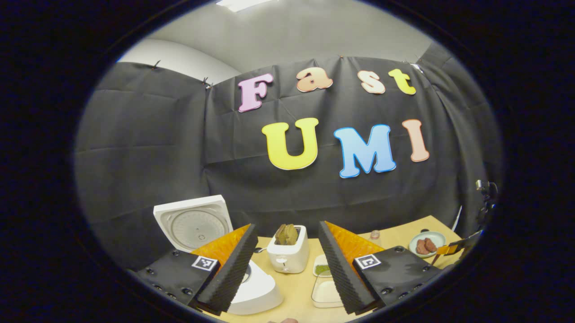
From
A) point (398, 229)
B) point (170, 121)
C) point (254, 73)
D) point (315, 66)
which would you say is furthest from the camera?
point (254, 73)

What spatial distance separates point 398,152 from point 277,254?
897 millimetres

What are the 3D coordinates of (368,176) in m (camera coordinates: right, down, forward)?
(0.478, 0.087, 0.747)

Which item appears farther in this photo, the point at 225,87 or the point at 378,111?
the point at 225,87

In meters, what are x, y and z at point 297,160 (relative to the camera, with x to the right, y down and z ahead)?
(0.058, -0.021, 0.845)

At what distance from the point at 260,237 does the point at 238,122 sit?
921 mm

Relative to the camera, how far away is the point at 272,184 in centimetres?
87.6

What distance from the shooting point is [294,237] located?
0.522 meters

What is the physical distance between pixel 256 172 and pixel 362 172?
2.136 ft

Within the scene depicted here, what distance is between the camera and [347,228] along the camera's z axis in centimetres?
77.6

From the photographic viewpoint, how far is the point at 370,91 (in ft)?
2.390

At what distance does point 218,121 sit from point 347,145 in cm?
93.5

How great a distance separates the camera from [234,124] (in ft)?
3.090

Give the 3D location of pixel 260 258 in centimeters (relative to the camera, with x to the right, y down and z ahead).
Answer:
(-14.2, 55.6, 57.6)

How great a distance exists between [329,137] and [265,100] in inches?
20.64

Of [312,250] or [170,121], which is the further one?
[170,121]

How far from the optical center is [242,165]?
35.96 inches

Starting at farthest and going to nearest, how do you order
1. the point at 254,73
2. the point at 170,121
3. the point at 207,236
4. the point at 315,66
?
the point at 254,73 → the point at 315,66 → the point at 170,121 → the point at 207,236

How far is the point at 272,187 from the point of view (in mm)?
875

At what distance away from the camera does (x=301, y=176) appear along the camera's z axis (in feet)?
2.765

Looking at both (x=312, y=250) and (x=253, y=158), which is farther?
(x=253, y=158)

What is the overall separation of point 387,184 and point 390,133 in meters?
0.362

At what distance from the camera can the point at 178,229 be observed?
308mm
